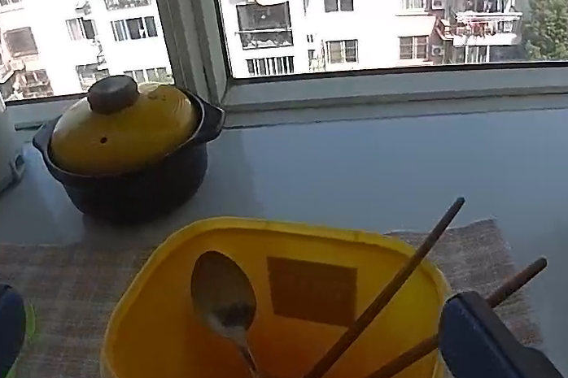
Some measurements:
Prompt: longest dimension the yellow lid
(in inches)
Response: That's around 5.7 inches.

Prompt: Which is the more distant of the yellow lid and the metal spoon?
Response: I think the yellow lid.

